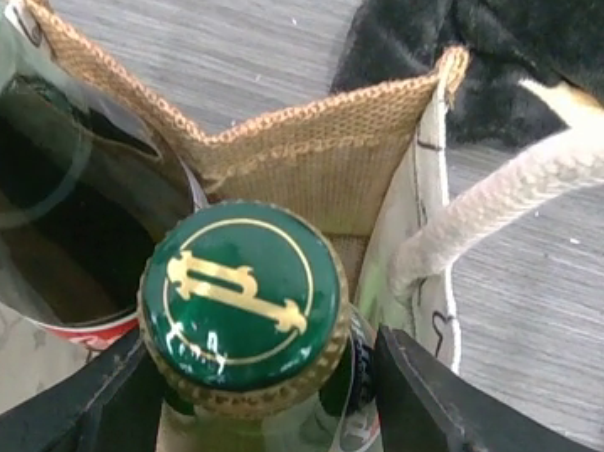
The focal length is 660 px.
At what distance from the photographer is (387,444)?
5.18 inches

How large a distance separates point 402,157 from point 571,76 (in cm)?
16.0

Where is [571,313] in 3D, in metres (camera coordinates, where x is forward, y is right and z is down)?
(0.307, 0.124, 0.041)

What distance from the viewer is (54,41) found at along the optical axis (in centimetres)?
17.0

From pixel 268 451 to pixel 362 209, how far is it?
0.114 m

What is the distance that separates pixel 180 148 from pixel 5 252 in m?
0.061

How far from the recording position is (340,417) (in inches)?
5.59

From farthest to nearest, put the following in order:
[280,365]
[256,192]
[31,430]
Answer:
[256,192], [280,365], [31,430]

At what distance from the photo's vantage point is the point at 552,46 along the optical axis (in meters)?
0.300

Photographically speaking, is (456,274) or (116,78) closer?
(116,78)

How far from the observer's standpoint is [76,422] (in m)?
0.088

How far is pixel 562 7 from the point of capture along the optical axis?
0.953 ft

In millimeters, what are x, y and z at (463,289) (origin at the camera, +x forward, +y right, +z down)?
(308, 75, 30)

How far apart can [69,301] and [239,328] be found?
4.6 cm

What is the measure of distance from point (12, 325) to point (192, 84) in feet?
0.515

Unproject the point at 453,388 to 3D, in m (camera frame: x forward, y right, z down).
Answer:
(0.103, 0.024, 0.026)

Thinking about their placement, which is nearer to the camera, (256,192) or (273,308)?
(273,308)

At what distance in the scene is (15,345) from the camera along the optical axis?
22.4 centimetres

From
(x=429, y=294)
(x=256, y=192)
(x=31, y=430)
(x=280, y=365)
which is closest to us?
(x=31, y=430)

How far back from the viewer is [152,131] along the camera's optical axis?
0.149 meters

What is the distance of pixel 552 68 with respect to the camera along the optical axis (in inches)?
12.25

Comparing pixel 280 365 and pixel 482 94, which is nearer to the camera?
pixel 280 365

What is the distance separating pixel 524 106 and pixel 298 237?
0.734 ft
